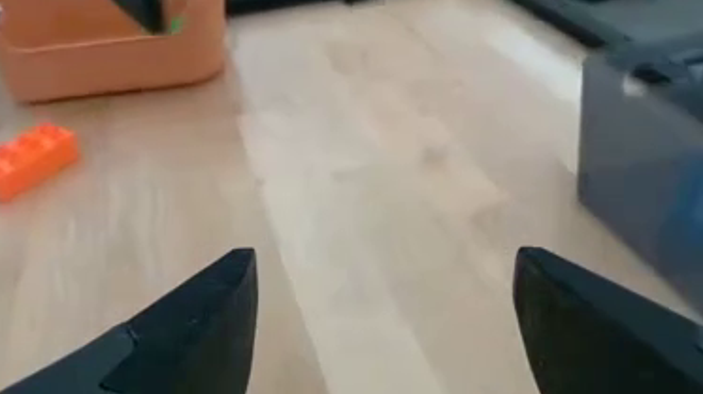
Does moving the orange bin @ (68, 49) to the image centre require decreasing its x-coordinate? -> No
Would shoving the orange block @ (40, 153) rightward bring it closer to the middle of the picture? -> Yes
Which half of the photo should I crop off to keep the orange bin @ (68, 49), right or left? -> Right
